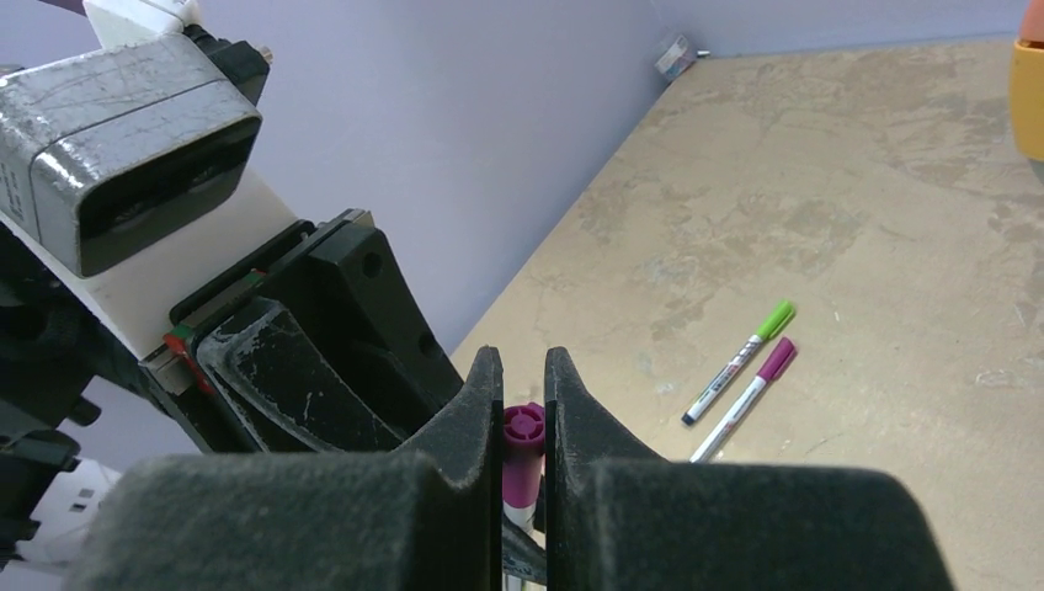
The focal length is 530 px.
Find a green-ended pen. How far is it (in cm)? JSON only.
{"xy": [781, 314], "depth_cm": 46.6}
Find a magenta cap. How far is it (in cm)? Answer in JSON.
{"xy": [523, 418], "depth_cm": 13.3}
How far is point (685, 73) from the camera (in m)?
0.797
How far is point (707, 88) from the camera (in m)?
0.744
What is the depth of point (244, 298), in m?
0.139
